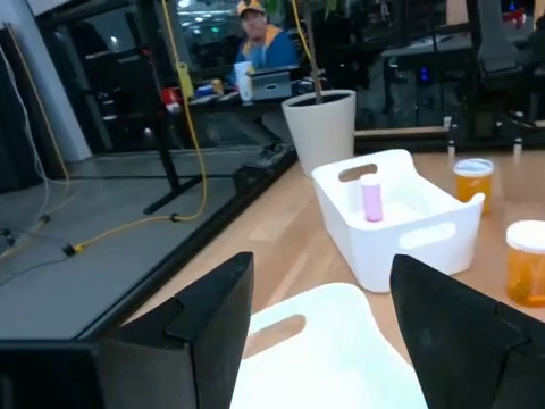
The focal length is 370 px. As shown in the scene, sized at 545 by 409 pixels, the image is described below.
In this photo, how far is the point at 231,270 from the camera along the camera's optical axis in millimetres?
91

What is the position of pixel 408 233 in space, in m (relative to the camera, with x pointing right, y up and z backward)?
(0.127, -0.027, -0.336)

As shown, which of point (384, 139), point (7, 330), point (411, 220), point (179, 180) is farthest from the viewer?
point (179, 180)

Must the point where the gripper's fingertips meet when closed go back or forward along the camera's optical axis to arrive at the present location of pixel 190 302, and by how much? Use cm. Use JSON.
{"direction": "back", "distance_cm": 3.5}

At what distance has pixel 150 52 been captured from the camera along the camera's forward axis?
2.523 meters

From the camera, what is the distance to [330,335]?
10.88 inches

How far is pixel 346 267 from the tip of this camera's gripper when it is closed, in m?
0.324

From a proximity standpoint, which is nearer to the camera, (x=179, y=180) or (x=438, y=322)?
(x=438, y=322)

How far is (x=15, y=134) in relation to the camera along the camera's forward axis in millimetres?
3949

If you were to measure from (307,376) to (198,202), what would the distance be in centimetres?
272.1

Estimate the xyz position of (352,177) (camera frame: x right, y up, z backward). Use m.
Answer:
(0.115, 0.038, -0.523)

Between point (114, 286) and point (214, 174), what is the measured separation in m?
1.600

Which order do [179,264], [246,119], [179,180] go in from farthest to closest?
1. [179,180]
2. [246,119]
3. [179,264]

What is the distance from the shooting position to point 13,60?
3.901 m

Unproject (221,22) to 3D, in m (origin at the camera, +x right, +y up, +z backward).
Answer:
(-0.483, 1.758, -3.577)

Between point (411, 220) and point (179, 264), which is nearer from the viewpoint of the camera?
point (411, 220)

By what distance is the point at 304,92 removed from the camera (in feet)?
6.931

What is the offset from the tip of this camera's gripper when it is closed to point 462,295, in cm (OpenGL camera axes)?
(2.4, 0.1, 3.4)

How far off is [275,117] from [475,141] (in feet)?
6.306

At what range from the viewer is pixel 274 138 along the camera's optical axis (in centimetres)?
255.9

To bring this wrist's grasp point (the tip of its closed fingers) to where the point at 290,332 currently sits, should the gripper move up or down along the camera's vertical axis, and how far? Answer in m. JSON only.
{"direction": "down", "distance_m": 0.099}

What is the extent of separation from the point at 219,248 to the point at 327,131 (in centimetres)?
27.8

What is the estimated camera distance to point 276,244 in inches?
19.67

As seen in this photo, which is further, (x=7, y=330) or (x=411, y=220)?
(x=7, y=330)

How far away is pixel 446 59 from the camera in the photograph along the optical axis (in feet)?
3.530

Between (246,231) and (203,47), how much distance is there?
140.72 inches

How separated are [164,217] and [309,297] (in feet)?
8.705
